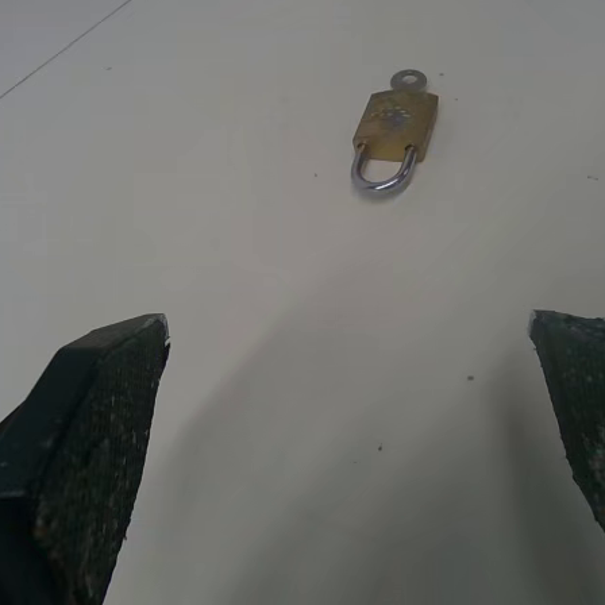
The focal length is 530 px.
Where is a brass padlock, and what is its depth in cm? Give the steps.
Position in the image: (395, 128)
Opposite edges: (361, 122), (427, 142)
Size in the image = sqrt((427 - 361)^2 + (142 - 122)^2) = 69 px
Real size: about 2.1 cm
Distance = focal length * real size / size in the image = 530 * 2.1 / 69 = 16.1 cm
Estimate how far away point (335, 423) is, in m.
0.129
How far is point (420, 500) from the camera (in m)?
0.114
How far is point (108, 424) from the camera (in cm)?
7.3
